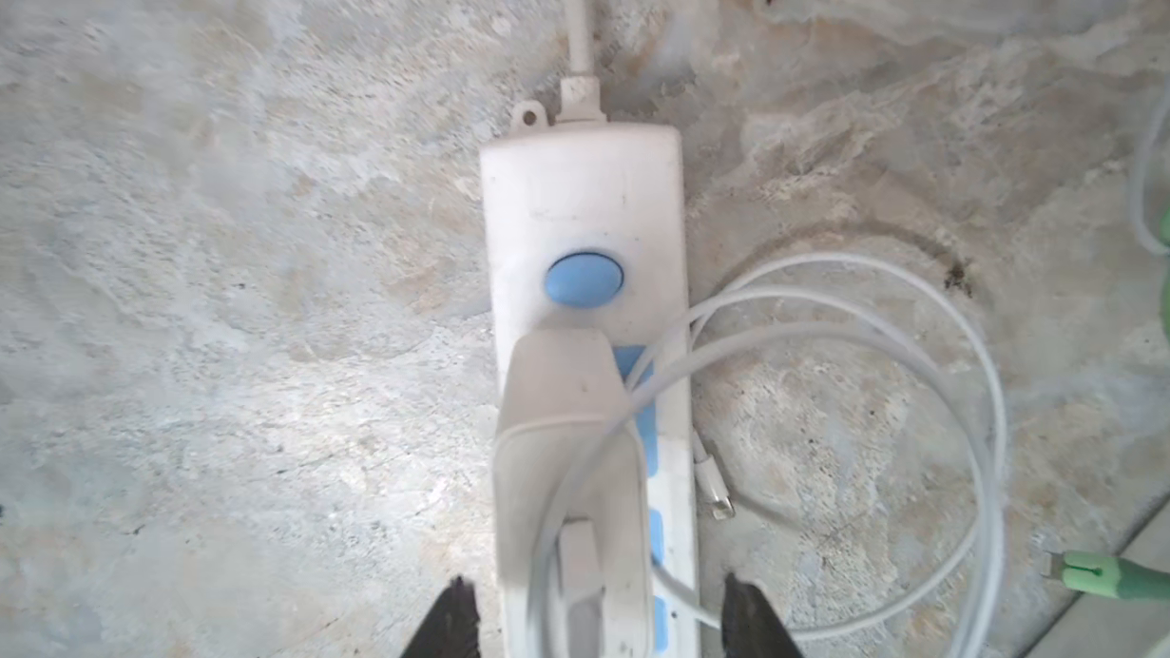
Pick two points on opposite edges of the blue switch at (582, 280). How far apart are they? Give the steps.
Real span: about 2.0 cm
Opposite edges: (545, 280), (623, 280)
Span in the image = 623 - 545 = 78 px
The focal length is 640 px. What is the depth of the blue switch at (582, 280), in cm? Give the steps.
Distance = focal length * real span / span in the image = 640 * 2.0 / 78 = 16.4 cm
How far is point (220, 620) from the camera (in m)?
0.221
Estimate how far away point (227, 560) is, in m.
0.217
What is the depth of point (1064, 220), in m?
0.181
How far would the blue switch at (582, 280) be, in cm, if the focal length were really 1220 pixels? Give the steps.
Distance = focal length * real span / span in the image = 1220 * 2.0 / 78 = 31.3 cm
